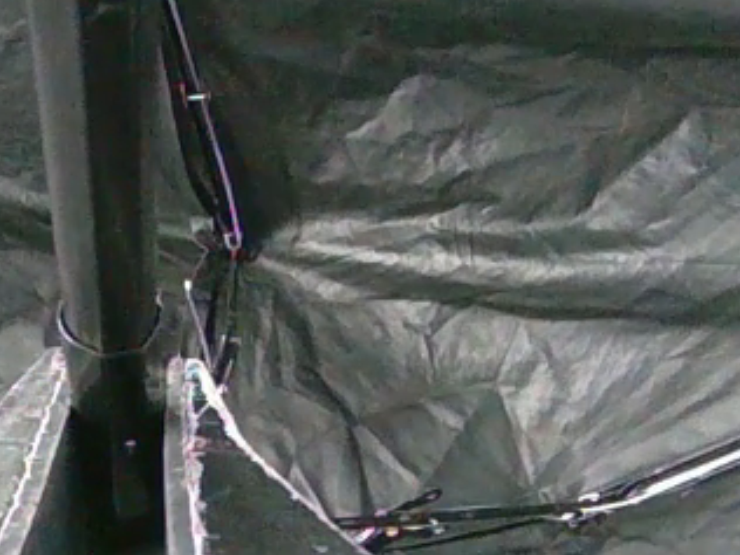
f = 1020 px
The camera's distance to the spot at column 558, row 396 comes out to 287 mm.
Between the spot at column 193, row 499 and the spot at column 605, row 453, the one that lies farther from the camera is the spot at column 605, row 453.
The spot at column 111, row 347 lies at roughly 92 mm from the camera.
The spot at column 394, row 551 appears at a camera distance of 268 mm.
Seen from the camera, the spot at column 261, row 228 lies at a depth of 276 mm.
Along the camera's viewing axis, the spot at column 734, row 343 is 290 mm out.
